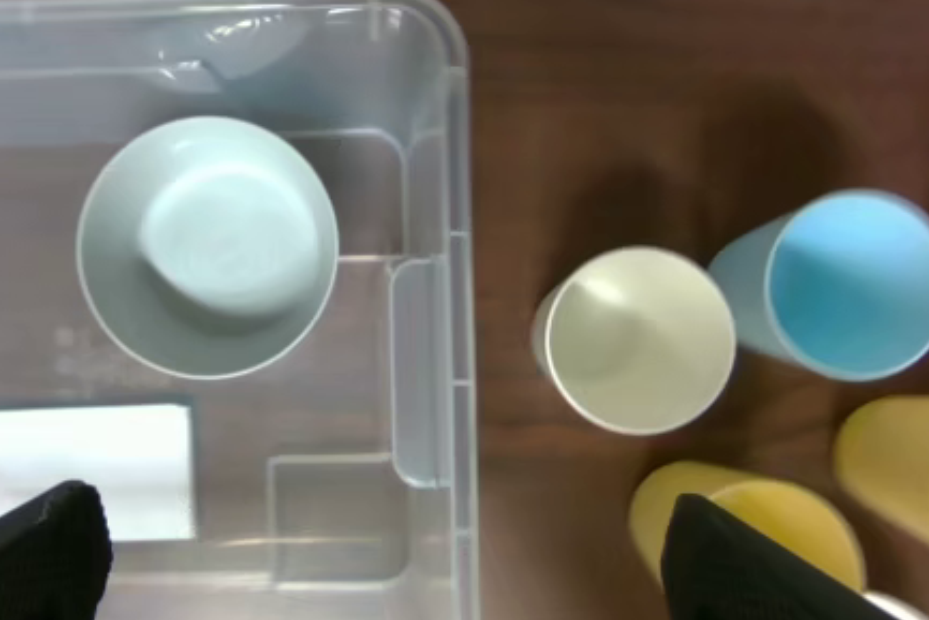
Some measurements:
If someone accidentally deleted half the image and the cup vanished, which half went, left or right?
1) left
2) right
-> 2
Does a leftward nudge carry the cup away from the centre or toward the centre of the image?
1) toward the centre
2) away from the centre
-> 1
